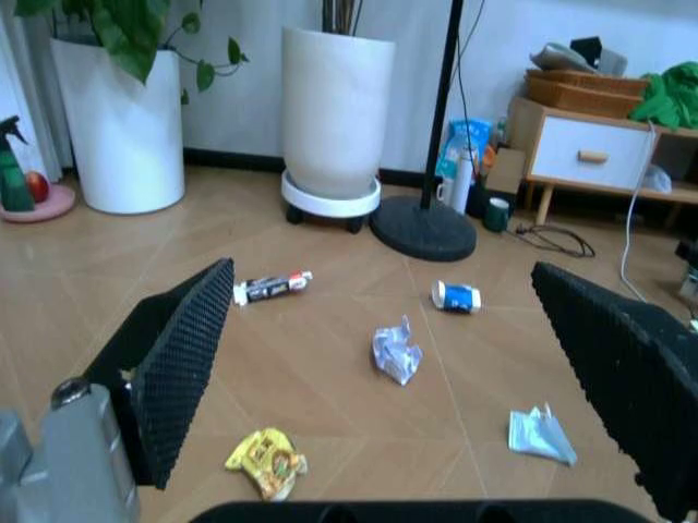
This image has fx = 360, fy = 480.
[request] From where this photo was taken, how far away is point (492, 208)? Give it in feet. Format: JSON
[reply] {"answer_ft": 4.8}
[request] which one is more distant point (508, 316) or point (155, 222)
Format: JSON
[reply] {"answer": "point (155, 222)"}
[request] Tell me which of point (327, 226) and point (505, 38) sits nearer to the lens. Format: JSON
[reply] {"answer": "point (327, 226)"}
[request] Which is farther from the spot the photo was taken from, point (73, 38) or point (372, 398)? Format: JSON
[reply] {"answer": "point (73, 38)"}
